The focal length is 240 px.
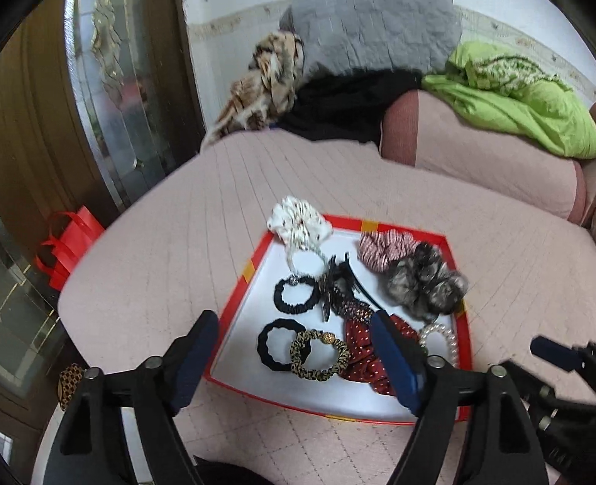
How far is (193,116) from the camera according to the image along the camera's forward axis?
962 mm

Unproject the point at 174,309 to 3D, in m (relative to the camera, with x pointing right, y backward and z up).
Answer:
(-0.160, -0.269, -0.086)

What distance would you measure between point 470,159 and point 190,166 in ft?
2.64

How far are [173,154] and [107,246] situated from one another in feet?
2.31

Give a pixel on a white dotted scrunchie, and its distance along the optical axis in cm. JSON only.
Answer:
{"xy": [298, 221], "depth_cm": 32.5}

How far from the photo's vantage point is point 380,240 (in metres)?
0.30

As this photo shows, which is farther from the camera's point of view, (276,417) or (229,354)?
(229,354)

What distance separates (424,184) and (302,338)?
460 millimetres

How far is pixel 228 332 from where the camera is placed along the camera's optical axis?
23.9cm

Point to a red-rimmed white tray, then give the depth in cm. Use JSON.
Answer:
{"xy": [236, 297], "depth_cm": 25.7}

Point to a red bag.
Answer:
[66, 247]

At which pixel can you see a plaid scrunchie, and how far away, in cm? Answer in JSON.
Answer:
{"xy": [382, 243], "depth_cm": 30.2}

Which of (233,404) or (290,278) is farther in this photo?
(290,278)

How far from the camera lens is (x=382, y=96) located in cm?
55.9

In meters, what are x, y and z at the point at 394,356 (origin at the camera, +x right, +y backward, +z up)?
(0.038, -0.079, -0.044)

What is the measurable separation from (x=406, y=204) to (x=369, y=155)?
9.26 inches

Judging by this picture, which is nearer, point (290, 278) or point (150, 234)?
point (290, 278)

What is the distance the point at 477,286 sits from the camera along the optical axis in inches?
10.72

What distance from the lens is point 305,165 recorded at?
0.55m

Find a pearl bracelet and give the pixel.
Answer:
(440, 341)

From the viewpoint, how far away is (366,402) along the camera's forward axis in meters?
0.18

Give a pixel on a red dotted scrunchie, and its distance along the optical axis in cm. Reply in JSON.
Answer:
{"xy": [364, 353], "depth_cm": 19.3}

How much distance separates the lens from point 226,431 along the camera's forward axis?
0.549 feet
